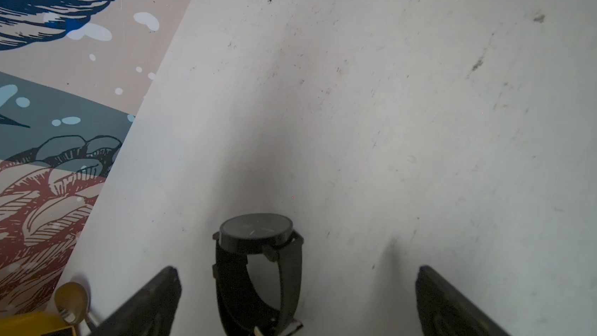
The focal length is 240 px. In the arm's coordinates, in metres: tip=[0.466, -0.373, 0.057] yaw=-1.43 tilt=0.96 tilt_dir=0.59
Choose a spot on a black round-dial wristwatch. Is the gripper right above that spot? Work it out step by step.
Black round-dial wristwatch: pixel (258, 326)
Going straight down, the gripper lands at: (335, 266)
Gap right in the picture: about -0.036 m
Gap up in the picture: about -0.026 m
Picture right, in the arm's axes = (cos(yaw), sin(yaw)) = (cos(-1.43), sin(-1.43)) = (0.140, -0.990)
Picture up, in the arm's axes = (-sin(yaw), cos(yaw)) = (0.990, 0.140)
Move = gap right * picture right + gap up * picture up = -0.036 * (0.140, -0.990) + (-0.026) * (0.990, 0.140) = (-0.031, 0.032) m
Goal = tip + move = (0.466, -0.373) + (-0.031, 0.032) = (0.435, -0.341) m
Distance to move = sqrt((-0.031)^2 + 0.032^2) = 0.045 m
Lined up (within 0.02 m)? 0.045 >= 0.02, so no
